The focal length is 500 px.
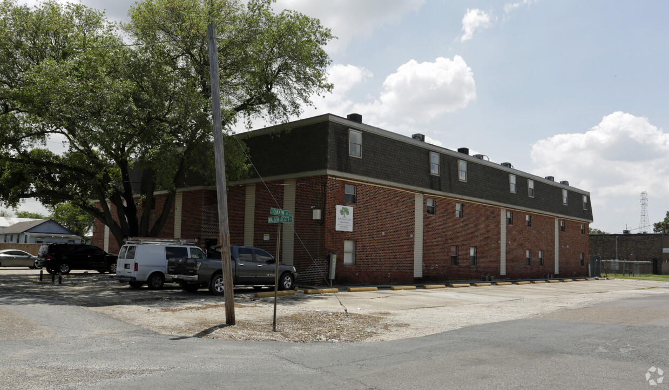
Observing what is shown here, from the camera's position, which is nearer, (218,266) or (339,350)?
(339,350)

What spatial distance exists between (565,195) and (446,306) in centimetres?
3124

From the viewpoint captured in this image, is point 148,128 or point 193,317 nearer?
point 193,317

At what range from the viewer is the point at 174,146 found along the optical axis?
21578 millimetres

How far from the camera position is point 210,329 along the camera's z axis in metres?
11.4

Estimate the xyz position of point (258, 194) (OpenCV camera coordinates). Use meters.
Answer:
(-4.05, -0.01, 26.80)

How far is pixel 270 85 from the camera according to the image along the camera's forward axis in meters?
24.3

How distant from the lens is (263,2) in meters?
23.7

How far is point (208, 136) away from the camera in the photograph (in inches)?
883

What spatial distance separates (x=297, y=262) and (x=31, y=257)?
25.5 meters

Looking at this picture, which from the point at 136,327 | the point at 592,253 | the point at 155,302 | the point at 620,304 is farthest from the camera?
the point at 592,253

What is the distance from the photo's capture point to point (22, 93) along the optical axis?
64.5 feet

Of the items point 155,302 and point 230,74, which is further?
point 230,74

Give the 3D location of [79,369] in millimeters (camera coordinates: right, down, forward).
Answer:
(-3647, 2486, 7199)

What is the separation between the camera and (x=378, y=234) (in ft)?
83.9

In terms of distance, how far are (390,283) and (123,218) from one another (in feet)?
46.5

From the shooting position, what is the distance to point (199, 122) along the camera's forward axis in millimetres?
21344

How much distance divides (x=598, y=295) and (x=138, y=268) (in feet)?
69.9

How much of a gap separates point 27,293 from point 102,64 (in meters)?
10.6

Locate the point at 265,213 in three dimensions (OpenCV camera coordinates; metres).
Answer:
(-3.59, 0.94, 26.17)

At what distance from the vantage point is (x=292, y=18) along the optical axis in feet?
77.3

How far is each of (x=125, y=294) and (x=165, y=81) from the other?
30.1ft

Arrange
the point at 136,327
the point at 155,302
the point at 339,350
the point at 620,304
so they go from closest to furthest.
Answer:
the point at 339,350 < the point at 136,327 < the point at 155,302 < the point at 620,304
